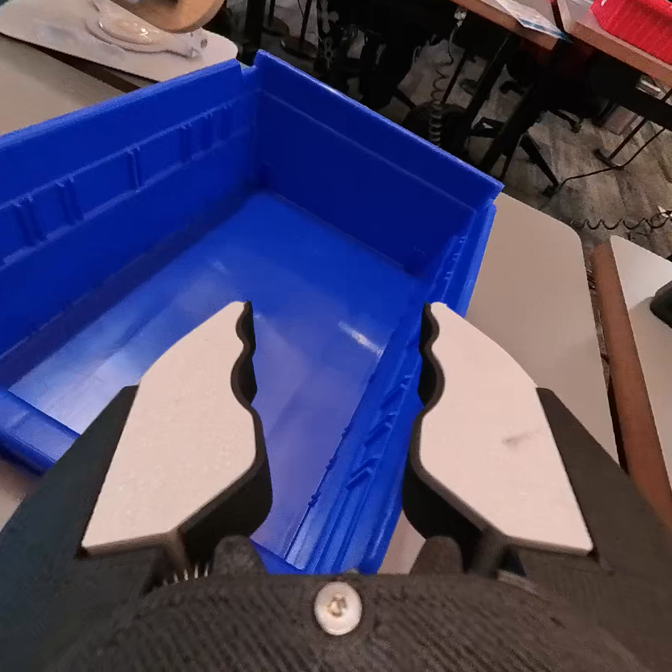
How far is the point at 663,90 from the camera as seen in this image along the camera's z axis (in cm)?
132.2

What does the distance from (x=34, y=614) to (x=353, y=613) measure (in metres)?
0.042

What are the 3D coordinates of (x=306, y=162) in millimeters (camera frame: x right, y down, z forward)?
(-25, -148, 337)

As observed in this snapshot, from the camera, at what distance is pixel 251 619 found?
0.163 ft

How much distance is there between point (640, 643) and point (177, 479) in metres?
0.071

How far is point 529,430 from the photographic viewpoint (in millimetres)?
80

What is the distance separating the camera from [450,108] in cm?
191.8

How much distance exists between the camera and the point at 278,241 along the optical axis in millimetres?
334

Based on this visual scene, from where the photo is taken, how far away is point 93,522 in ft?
0.210

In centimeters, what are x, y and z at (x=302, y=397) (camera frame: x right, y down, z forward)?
(-2.1, 3.9, 25.7)

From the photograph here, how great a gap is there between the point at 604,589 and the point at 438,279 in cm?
23.7

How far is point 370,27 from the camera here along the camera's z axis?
1472 mm

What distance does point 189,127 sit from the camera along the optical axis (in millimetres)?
262

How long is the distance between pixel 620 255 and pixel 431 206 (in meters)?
0.312

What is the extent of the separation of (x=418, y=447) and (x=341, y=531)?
102mm

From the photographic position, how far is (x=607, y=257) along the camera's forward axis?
1.593 feet

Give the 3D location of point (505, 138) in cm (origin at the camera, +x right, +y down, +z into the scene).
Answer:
(75.3, -87.4, 173.8)
